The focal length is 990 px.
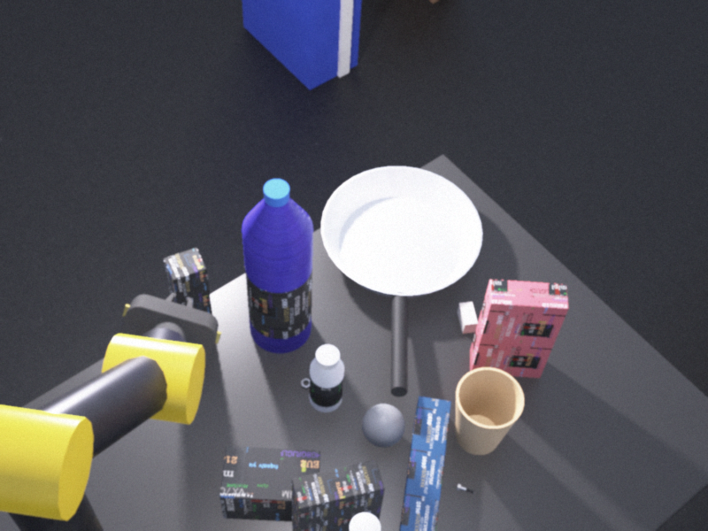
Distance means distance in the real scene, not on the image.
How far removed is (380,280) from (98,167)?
53.88 inches

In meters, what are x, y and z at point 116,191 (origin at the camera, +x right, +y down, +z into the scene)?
(-0.614, -0.191, 2.564)

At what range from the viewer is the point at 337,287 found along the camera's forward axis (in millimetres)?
1465

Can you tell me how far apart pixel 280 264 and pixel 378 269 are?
294 millimetres

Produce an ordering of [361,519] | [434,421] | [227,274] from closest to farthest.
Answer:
[361,519]
[434,421]
[227,274]

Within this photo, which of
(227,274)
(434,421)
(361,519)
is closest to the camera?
(361,519)

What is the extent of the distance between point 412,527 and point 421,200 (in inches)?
21.56

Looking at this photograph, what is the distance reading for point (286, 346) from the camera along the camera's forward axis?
138.2cm

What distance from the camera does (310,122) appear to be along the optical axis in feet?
8.97

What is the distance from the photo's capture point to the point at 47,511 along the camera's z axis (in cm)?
72.0

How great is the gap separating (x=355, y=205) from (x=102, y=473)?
1.816 feet

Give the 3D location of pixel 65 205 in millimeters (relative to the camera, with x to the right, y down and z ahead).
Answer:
(-735, -152, 2530)

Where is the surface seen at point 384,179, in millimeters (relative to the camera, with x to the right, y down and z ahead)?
(48, -135, 1548)

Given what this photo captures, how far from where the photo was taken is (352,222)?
60.23 inches

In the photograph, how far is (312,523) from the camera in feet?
3.69

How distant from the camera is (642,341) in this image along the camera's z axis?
4.707ft

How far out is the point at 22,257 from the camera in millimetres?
2432

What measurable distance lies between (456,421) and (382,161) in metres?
1.45

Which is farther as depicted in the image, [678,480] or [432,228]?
[432,228]

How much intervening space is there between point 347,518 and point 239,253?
139.4 centimetres

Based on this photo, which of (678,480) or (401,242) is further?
(401,242)

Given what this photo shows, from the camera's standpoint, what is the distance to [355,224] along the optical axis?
5.014 ft

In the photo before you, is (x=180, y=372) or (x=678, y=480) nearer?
(x=180, y=372)
